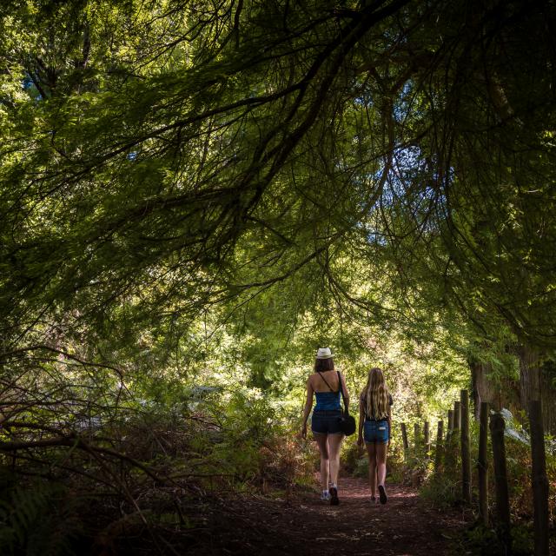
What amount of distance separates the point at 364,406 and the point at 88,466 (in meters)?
4.68

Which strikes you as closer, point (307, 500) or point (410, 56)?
point (410, 56)

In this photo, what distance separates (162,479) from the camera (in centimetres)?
337

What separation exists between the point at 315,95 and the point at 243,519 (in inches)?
144

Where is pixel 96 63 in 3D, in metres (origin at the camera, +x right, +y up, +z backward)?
(-1.71, 2.02, -5.64)

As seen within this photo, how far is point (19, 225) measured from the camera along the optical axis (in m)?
4.50

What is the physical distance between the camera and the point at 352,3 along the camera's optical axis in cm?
522

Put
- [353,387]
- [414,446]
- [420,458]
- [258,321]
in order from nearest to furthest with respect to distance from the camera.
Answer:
[258,321], [420,458], [414,446], [353,387]

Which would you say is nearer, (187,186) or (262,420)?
(187,186)

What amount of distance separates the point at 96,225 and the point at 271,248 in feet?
5.04

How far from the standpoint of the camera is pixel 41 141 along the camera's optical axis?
167 inches

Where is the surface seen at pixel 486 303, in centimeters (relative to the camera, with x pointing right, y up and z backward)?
(199, -24, -571)

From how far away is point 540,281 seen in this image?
16.9ft

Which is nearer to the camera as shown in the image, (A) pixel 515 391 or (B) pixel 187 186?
(B) pixel 187 186

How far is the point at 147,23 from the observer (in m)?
5.11

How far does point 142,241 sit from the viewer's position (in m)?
4.19

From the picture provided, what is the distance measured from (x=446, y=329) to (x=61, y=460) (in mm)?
5423

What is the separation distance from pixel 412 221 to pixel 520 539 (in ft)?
10.4

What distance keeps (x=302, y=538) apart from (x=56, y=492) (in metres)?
2.73

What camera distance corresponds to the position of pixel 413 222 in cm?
656

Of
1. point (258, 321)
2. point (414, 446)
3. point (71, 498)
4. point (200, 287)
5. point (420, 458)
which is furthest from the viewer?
point (414, 446)

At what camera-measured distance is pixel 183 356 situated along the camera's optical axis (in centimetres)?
660

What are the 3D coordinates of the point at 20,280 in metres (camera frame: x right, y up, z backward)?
(-1.75, -0.01, -4.05)
